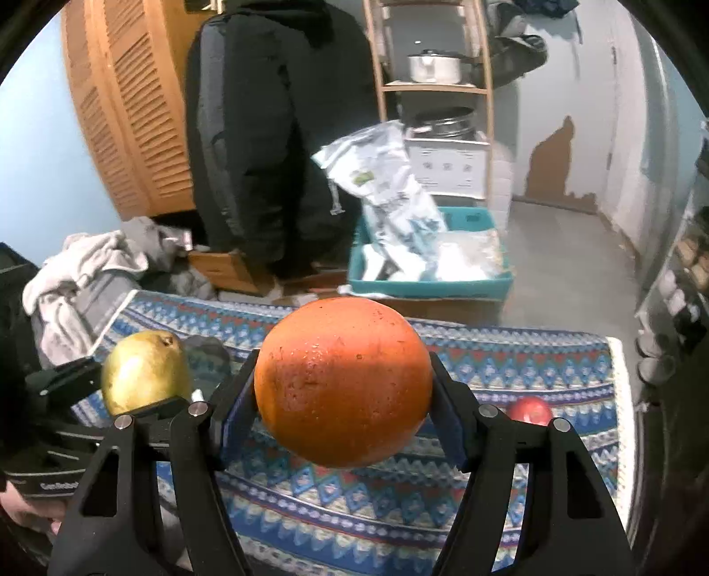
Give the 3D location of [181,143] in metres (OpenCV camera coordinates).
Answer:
(-0.487, -0.431, 0.637)

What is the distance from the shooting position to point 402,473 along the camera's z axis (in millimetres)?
281

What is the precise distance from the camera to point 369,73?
594 millimetres

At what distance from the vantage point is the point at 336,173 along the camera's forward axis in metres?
0.512

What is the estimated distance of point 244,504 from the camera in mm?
248

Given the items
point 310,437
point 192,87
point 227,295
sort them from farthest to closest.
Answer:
point 227,295 > point 192,87 > point 310,437

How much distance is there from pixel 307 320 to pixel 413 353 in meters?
0.037

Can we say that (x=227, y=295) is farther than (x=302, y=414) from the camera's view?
Yes

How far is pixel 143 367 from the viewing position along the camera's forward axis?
4.55 inches

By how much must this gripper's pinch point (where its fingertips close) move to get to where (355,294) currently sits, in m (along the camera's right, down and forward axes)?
(0.024, -0.021, 0.444)

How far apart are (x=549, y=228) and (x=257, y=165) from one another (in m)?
1.393

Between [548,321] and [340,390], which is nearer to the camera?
[340,390]

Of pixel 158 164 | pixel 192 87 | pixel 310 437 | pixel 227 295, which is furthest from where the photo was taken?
pixel 227 295

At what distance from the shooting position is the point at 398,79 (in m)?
0.711

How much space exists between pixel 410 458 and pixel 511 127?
41.73 inches

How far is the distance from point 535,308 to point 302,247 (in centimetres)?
84.2

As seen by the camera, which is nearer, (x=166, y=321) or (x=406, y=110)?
(x=166, y=321)

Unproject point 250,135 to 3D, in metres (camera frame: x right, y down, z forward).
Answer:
(-0.199, -0.324, 0.500)

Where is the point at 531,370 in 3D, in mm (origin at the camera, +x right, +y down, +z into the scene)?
(283, 126, 326)

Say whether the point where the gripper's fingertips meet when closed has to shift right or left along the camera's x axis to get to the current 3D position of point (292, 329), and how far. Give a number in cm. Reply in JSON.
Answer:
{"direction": "left", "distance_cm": 1.8}

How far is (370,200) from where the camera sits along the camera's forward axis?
0.534m

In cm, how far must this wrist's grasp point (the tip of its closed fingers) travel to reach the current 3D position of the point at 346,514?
26.5

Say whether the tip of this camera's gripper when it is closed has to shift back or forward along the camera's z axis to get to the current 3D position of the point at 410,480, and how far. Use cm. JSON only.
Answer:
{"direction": "forward", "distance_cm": 14.2}

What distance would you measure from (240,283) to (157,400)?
3.141 feet

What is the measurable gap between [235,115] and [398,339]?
60.6 cm

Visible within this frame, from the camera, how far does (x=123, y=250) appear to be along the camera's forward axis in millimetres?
643

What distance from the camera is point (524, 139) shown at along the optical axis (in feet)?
3.505
